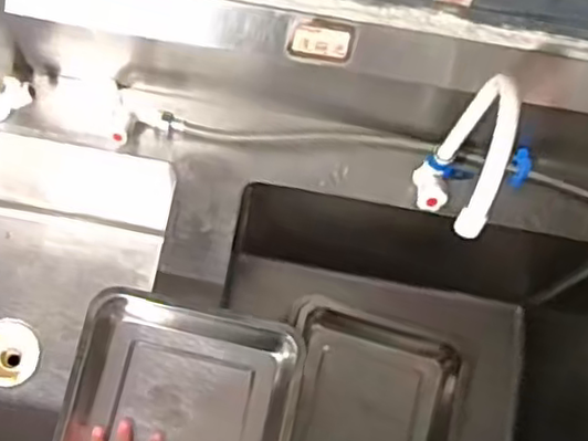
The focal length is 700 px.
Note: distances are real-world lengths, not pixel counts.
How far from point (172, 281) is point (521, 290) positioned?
2.104 ft

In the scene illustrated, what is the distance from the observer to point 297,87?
1000mm

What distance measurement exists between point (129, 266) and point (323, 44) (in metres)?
0.51

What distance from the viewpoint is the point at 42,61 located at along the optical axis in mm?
962

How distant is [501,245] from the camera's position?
1.24 m

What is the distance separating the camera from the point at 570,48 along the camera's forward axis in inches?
34.06

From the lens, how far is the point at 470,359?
108.0 cm

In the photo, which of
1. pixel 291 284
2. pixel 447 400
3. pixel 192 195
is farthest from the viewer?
pixel 291 284

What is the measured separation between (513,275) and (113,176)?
0.70m

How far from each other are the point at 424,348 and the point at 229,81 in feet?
1.63

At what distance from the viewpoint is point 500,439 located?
111.3 cm

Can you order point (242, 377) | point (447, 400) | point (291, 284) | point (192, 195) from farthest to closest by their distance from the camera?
1. point (291, 284)
2. point (447, 400)
3. point (192, 195)
4. point (242, 377)

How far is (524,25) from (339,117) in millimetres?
261

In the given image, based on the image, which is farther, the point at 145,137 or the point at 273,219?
the point at 273,219

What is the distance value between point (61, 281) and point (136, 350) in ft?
1.17

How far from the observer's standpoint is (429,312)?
1150mm

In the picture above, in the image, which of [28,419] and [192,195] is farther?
[28,419]

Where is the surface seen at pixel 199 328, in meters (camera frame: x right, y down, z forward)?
(-0.116, 0.132, 0.838)

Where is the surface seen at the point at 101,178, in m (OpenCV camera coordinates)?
(-0.331, -0.072, 1.182)

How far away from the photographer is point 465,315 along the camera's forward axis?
115.5 cm

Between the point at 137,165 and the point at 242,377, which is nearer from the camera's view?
the point at 242,377

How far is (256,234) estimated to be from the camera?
1.25 metres

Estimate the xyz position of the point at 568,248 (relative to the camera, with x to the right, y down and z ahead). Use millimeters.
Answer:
(393, 46, 1082)
